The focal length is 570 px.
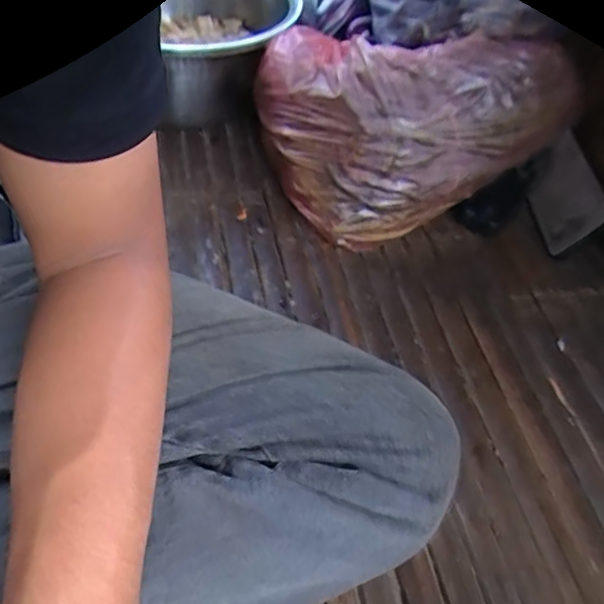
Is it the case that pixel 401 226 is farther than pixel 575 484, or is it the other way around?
pixel 401 226

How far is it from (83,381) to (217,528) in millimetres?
98

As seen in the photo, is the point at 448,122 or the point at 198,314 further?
the point at 448,122

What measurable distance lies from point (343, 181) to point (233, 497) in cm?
35.6

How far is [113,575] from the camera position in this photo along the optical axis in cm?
21.6

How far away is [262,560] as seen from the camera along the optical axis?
0.28 meters

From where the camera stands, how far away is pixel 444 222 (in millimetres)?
642

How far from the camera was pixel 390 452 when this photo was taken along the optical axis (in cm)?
30.9

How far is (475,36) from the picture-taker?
22.83 inches

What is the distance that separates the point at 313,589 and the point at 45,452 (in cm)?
16.1

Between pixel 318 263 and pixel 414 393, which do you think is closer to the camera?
pixel 414 393

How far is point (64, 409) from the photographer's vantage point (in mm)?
253

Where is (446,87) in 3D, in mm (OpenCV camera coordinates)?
(136, -202, 538)

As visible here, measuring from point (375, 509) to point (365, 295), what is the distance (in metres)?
0.28

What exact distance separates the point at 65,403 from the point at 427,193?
0.41m

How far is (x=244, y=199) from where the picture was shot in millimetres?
638

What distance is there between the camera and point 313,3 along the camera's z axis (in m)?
0.73

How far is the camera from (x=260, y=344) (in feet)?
1.12

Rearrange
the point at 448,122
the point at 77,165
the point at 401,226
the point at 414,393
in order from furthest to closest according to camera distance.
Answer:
the point at 401,226 > the point at 448,122 > the point at 414,393 > the point at 77,165

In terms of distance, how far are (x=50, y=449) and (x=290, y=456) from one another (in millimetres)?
115

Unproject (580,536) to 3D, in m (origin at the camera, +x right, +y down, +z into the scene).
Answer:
(0.207, 0.175, 0.425)

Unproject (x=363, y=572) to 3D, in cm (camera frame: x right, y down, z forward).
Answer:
(3.4, 15.0, 31.7)

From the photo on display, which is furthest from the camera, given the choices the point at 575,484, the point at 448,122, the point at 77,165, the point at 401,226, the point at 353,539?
the point at 401,226
